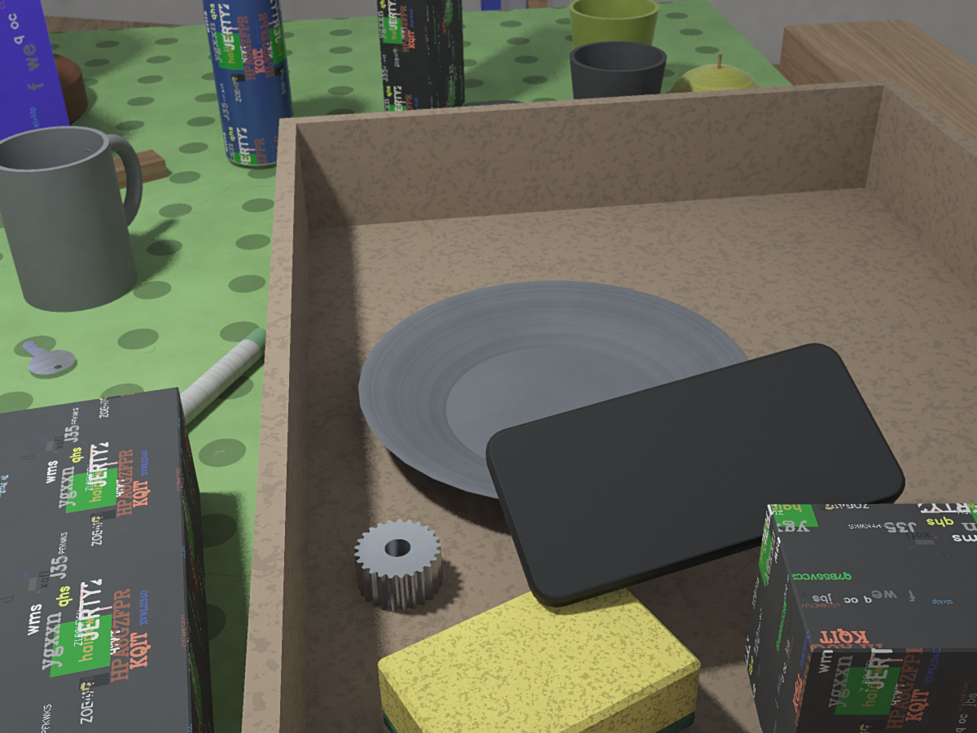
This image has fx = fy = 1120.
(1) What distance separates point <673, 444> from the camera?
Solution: ~42.6 centimetres
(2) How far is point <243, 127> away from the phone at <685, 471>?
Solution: ~50.3 centimetres
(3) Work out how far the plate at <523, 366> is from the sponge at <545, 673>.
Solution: ~23.2 centimetres
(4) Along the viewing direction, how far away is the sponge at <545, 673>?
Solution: ~37.7 centimetres
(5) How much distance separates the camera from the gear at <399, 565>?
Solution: ~44.1 centimetres
